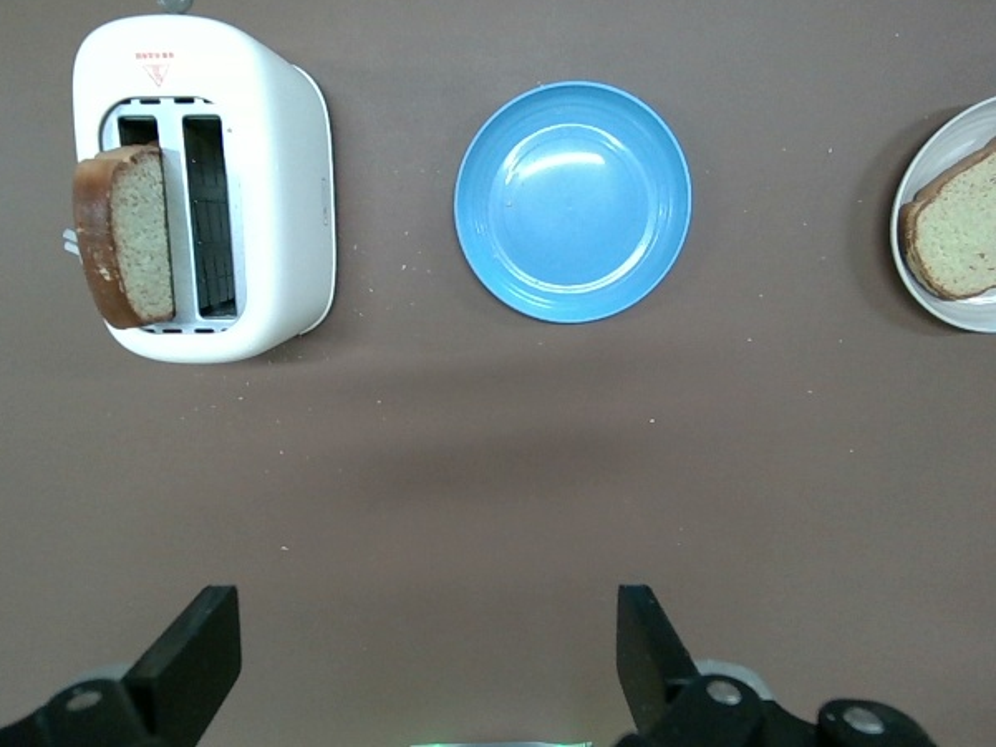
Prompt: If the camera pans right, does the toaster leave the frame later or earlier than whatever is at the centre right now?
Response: earlier

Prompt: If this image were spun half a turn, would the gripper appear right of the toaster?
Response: no

